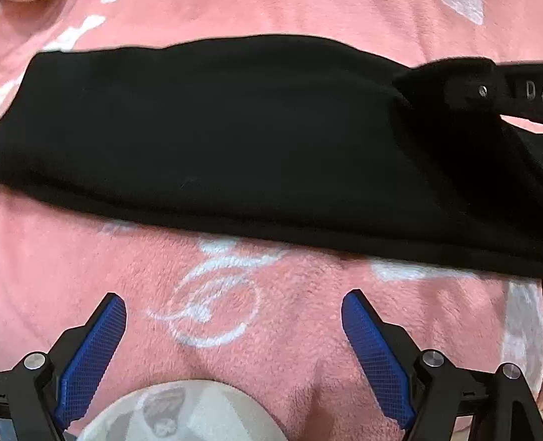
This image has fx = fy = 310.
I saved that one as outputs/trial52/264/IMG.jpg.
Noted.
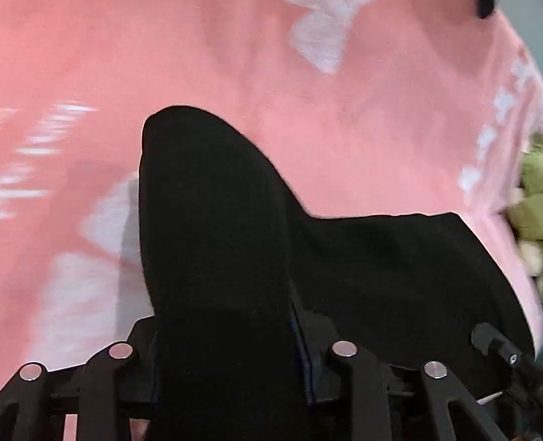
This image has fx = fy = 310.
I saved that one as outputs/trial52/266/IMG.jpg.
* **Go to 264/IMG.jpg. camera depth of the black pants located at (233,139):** 19.0 cm
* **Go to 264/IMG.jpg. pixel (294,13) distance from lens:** 37.1 cm
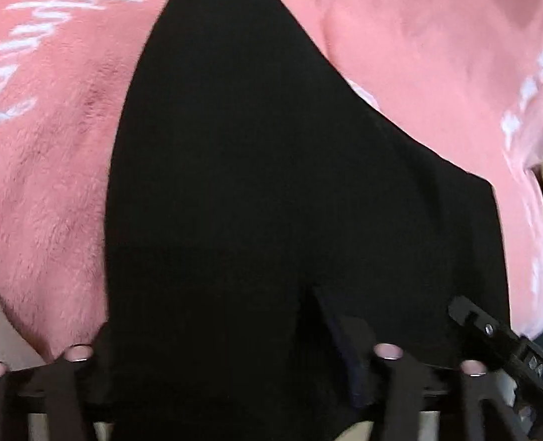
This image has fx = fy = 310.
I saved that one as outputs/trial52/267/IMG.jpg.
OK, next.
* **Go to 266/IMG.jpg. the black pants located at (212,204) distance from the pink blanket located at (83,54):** 32.7 cm
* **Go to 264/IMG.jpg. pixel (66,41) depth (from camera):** 35.1 cm
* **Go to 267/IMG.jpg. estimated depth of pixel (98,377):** 6.3 cm
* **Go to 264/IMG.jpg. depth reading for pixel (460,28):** 39.2 cm
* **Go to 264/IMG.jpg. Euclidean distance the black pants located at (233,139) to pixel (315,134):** 5.4 cm
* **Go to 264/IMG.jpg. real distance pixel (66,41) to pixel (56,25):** 7.5 cm
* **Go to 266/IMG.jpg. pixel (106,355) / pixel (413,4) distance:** 70.9 cm
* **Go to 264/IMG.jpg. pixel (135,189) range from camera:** 16.7 cm
